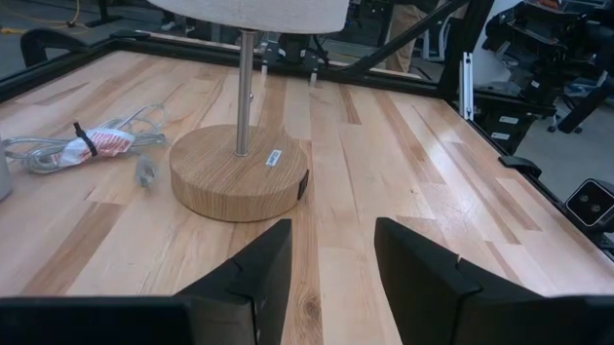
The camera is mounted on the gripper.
- Which sits closer to the camera, the point at 164,152 or the point at 25,163, in this frame?
- The point at 25,163.
- For the point at 44,60 and the point at 363,291, how much farther from the camera is the first? Roughly is fine.
- 12 inches behind.
- how far away is the point at 293,95 from the camera in this shot
Roughly is fine.
- I'd say 24 inches.
